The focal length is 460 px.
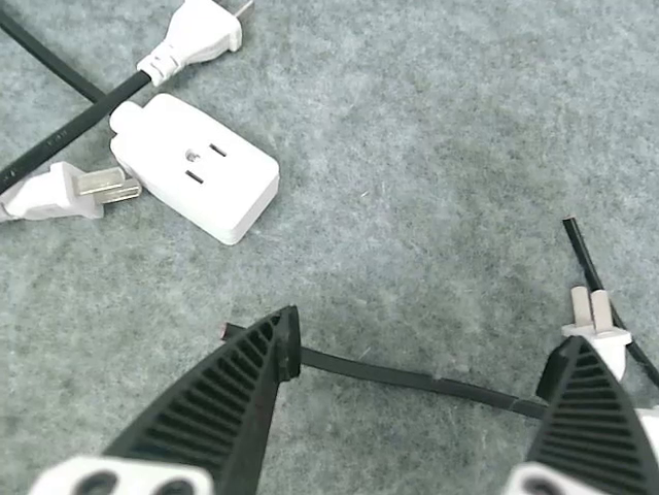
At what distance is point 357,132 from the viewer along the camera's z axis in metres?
0.188

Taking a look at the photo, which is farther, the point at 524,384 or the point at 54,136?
the point at 524,384

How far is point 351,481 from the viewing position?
0.160 meters

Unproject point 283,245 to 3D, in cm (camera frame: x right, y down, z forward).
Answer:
(-2.1, -0.1, 17.2)

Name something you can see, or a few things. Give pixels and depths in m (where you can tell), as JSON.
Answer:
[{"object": "black cord", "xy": [412, 376]}, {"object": "loose plug", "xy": [594, 325], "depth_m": 0.173}]

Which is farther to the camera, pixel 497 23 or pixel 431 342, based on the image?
pixel 497 23

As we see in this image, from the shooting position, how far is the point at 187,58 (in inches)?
6.74

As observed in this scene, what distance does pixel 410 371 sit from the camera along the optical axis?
6.75 inches

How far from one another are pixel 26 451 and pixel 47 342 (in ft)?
0.109

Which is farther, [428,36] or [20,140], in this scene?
[428,36]

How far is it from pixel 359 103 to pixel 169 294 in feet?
0.347

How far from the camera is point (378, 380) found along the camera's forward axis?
0.166 m

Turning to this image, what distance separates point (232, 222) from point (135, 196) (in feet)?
0.126

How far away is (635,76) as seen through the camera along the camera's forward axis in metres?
0.224

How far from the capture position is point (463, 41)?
0.685 feet

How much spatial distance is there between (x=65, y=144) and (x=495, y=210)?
159mm

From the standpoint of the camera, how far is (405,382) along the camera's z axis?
168mm

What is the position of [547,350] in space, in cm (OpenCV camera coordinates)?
(8.2, 4.0, 18.4)
